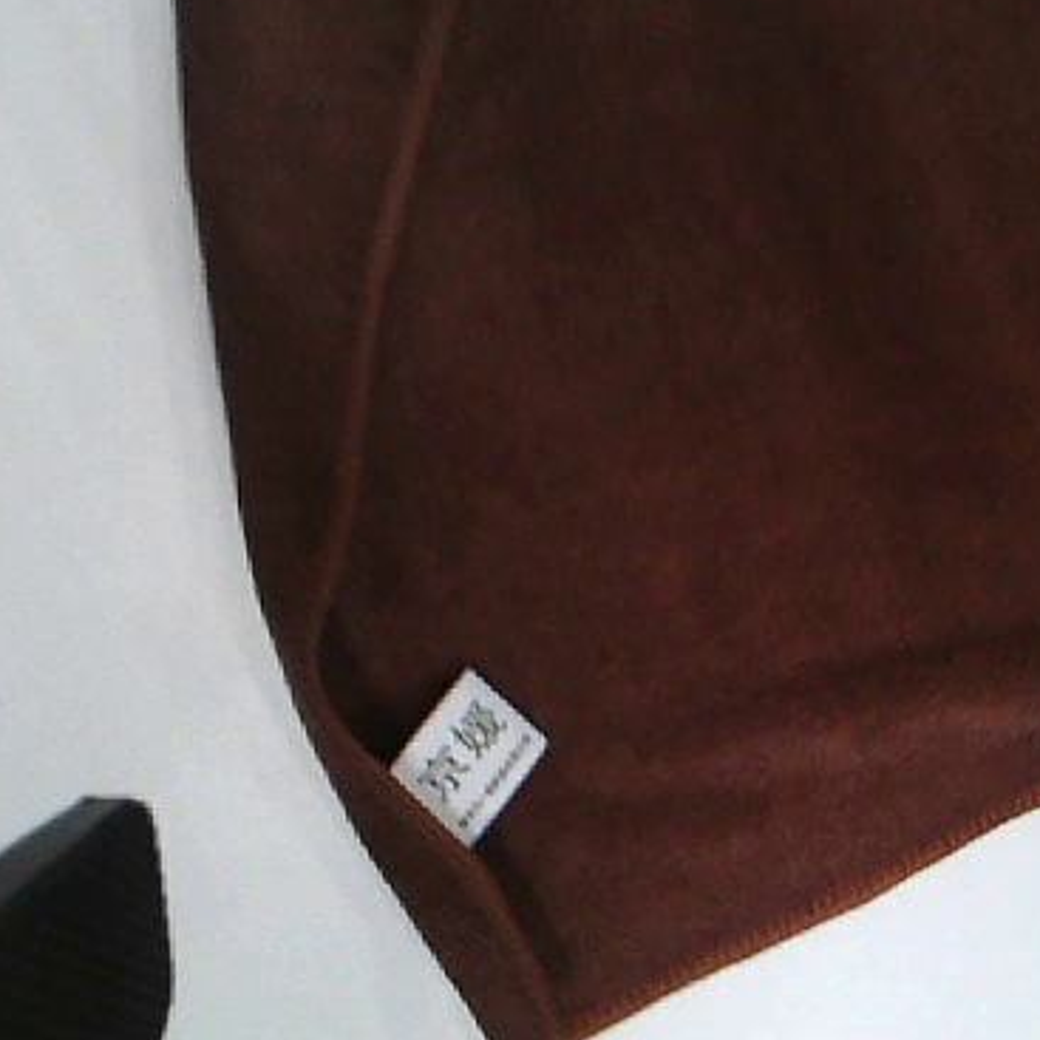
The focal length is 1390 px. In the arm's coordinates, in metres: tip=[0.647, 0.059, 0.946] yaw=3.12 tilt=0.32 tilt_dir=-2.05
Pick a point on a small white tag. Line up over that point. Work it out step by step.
Small white tag: at (471, 758)
Where the gripper would land: (516, 591)
Error right in the image ≈ -0.010 m
Error up in the image ≈ -0.038 m
Image right, in the arm's axes = (cos(yaw), sin(yaw)) = (cos(3.12), sin(3.12)) = (-1.000, 0.022)
Image up, in the arm's axes = (-sin(yaw), cos(yaw)) = (-0.022, -1.000)
Move = error right · image right + error up · image up = -0.010 · (-1.000, 0.022) + (-0.038) · (-0.022, -1.000) = (0.011, 0.038) m
Target = tip + move = (0.647, 0.059) + (0.011, 0.038) = (0.658, 0.097) m
Distance to move = √(0.011² + 0.038²) = 0.040 m
Lined up to begin with (within 0.02 m)? 0.040 ≥ 0.02, so no
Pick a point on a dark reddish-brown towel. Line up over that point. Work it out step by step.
Dark reddish-brown towel: at (899, 361)
Where the gripper would land: (516, 591)
Error right in the image ≈ 0.092 m
Error up in the image ≈ 0.056 m
Image right, in the arm's axes = (cos(yaw), sin(yaw)) = (cos(3.12), sin(3.12)) = (-1.000, 0.022)
Image up, in the arm's axes = (-sin(yaw), cos(yaw)) = (-0.022, -1.000)
Move = error right · image right + error up · image up = 0.092 · (-1.000, 0.022) + 0.056 · (-0.022, -1.000) = (-0.093, -0.054) m
Target = tip + move = (0.647, 0.059) + (-0.093, -0.054) = (0.554, 0.005) m
Distance to move = √((-0.093)² + (-0.054)²) = 0.108 m
Lined up to begin with (within 0.02 m)? 0.108 ≥ 0.02, so no
